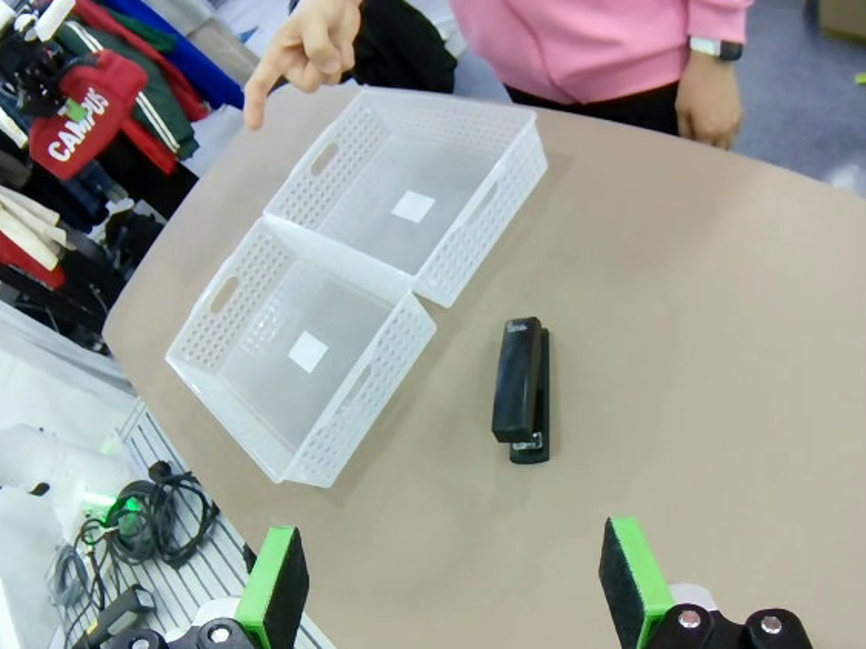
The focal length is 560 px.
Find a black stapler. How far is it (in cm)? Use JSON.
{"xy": [522, 408], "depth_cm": 41.2}
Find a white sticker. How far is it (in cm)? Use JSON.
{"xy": [416, 205], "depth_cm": 63.2}
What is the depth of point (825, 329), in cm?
37.2
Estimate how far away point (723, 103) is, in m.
0.535
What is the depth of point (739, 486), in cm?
36.5
